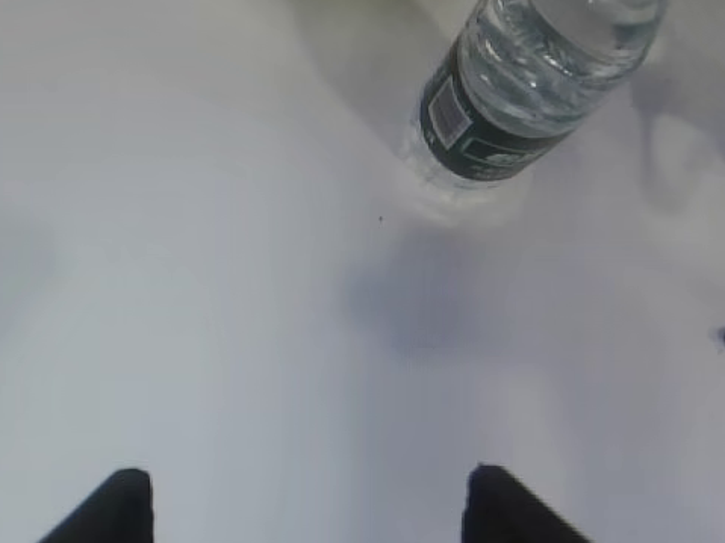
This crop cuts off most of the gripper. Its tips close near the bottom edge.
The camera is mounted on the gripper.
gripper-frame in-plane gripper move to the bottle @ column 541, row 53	7.9 cm to the right, 6.8 cm up
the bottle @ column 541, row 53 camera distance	25.1 cm
